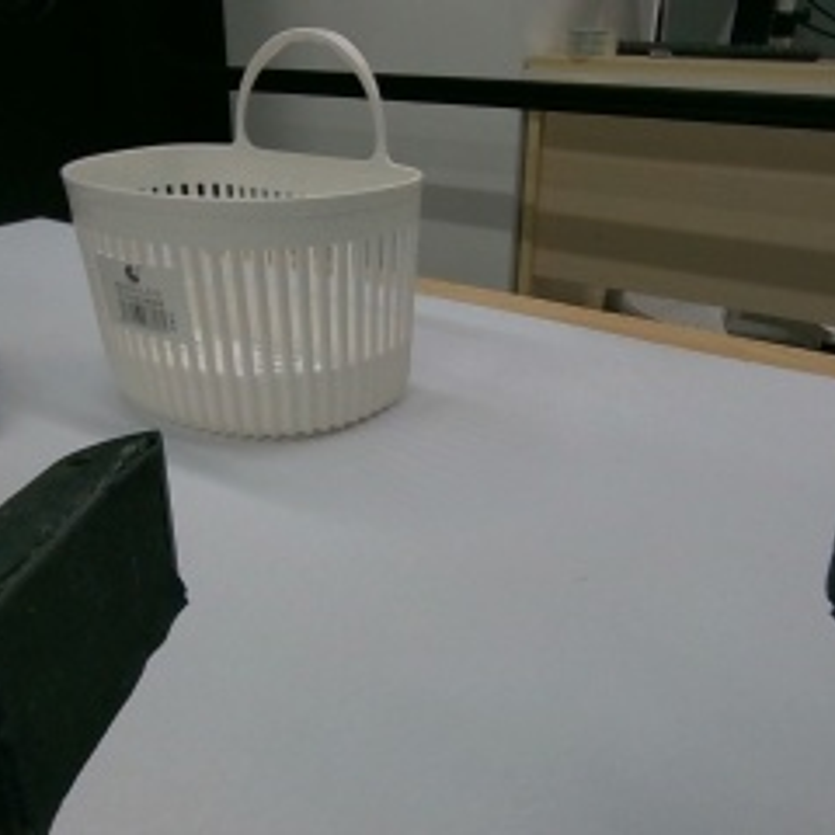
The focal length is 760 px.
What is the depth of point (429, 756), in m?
0.181
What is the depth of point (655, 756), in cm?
18.1
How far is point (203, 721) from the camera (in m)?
0.189
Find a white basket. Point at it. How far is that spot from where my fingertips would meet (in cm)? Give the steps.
Where the fingertips would meet: pixel (493, 461), depth ≈ 11.2 cm
White basket: pixel (248, 241), depth ≈ 27.7 cm
Forward = object depth - fingertip depth = 27.7 - 11.2 = 16.5 cm
Right of the fingertips ≈ -7.6 cm
Down from the fingertips ≈ -7.1 cm
Distance = sqrt(forward^2 + right^2 + down^2) = sqrt(16.5^2 + (-7.6)^2 + (-7.1)^2) = 19.5 cm
